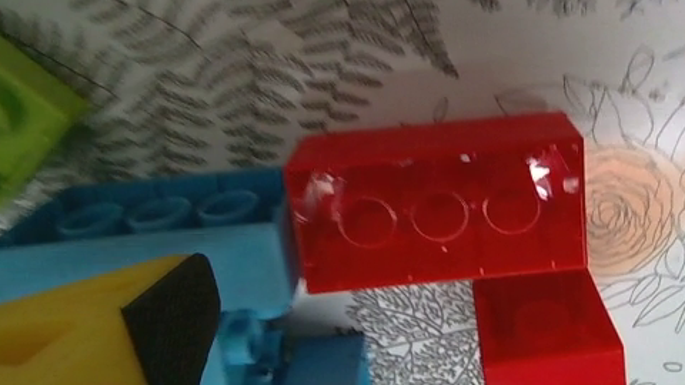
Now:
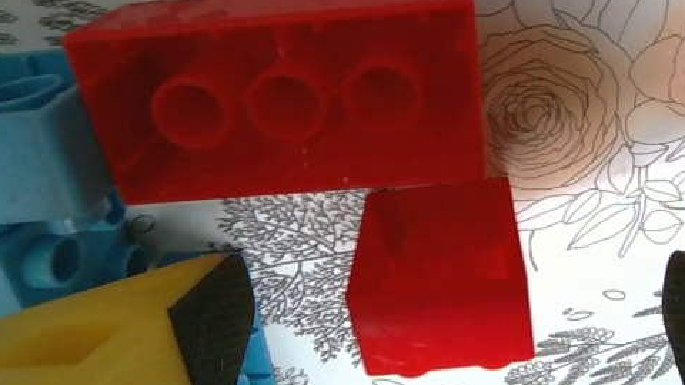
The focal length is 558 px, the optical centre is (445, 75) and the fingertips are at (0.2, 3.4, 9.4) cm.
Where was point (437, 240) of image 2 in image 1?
[542, 318]
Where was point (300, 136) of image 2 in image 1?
[448, 238]
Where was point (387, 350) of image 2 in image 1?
out of view
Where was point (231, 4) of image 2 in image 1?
[402, 140]
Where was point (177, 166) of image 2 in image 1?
[352, 262]
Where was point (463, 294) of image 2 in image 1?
[573, 360]
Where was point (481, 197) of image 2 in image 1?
[569, 282]
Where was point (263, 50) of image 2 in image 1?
[421, 173]
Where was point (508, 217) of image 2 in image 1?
[595, 298]
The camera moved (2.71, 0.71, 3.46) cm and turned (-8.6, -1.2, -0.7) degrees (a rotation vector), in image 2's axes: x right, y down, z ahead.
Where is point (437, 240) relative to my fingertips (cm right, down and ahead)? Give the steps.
In image 1: (542, 318)
Lens distortion: small
With the camera's turn undone = (542, 318) rotated by (8.6, 1.2, 0.7) degrees = (546, 226)
Parallax in x = 546 - 437 = 109 px
Pixels from centre = 546 - 445 = 101 px
Depth = (focal length * move right - pixels from centre * move ahead) / parallax = (558 * 2.71 - 101 * 3.46) / 109 = (1512.18 - 349.46) / 109 = 1162.72 / 109 = 10.7 cm
Right of the camera = (x - centre x) * depth / focal length = (437 - 445) * 10.7 / 558 = -0.2 cm
Down from the camera = (y - centre y) * depth / focal length = (240 - 75) * 10.7 / 558 = 3.2 cm
Offset = (right, down, depth) - fingertips = (-0.2, 3.2, 10.7) - (0.2, 3.4, 9.4) = (-0.4, -0.2, 1.3) cm
Would closing now pinch that exact spot? maybe
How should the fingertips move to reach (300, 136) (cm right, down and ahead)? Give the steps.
In image 1: (448, 238)
Lens distortion: small
With the camera's turn undone = (448, 238) rotated by (8.6, 1.2, 0.7) degrees = (458, 150)
Parallax in x = 458 - 300 = 158 px
Pixels from centre = 458 - 445 = 13 px
Depth = (focal length * move right - pixels from centre * move ahead) / parallax = (558 * 2.71 - 13 * 3.46) / 158 = (1512.18 - 44.98) / 158 = 1467.2 / 158 = 9.3 cm
Right of the camera = (x - centre x) * depth / focal length = (300 - 445) * 9.3 / 558 = -2.4 cm
Down from the camera = (y - centre y) * depth / focal length = (136 - 75) * 9.3 / 558 = 1.0 cm
Offset = (right, down, depth) - fingertips = (-2.4, 1.0, 9.3) - (0.2, 3.4, 9.4) = (-2.6, -2.4, -0.1) cm
Would closing now pinch that exact spot? no
